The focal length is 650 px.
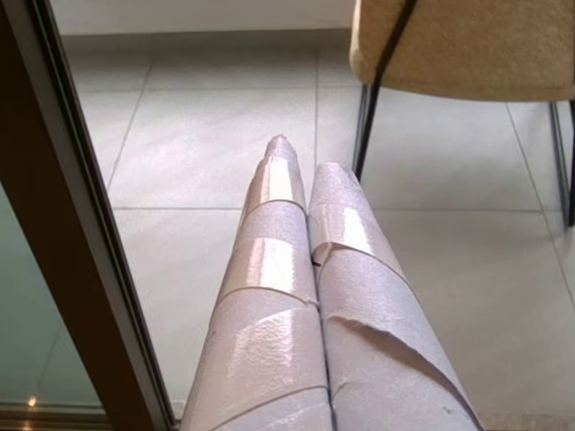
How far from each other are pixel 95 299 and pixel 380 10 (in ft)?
2.857

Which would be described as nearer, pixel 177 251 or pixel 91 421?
pixel 91 421

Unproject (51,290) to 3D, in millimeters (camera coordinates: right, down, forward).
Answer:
(-330, 106, 885)

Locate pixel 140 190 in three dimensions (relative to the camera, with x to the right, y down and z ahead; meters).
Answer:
(-0.421, -0.069, 1.833)

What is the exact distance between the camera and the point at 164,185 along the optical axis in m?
1.845

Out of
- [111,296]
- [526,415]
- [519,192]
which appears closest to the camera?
[111,296]

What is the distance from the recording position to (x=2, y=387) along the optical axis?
1123 millimetres

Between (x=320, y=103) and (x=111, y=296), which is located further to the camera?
(x=320, y=103)

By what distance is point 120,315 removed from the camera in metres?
0.937

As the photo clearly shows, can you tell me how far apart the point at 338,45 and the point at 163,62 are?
621 mm

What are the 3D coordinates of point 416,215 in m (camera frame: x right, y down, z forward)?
(0.335, 0.005, 1.736)

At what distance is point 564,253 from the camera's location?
1.630 m

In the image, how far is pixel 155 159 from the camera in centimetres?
192.5

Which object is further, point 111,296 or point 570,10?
point 570,10

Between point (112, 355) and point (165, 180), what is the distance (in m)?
0.936

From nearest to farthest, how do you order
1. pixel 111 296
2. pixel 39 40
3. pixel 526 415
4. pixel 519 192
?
pixel 39 40
pixel 111 296
pixel 526 415
pixel 519 192

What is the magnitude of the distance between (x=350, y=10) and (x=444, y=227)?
0.961 metres

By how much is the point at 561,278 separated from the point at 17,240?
125.3cm

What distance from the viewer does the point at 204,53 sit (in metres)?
2.324

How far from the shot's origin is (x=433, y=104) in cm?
208.0

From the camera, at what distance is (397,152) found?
1919mm

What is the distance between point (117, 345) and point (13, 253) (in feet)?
0.692

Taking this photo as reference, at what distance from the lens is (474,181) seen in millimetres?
1829
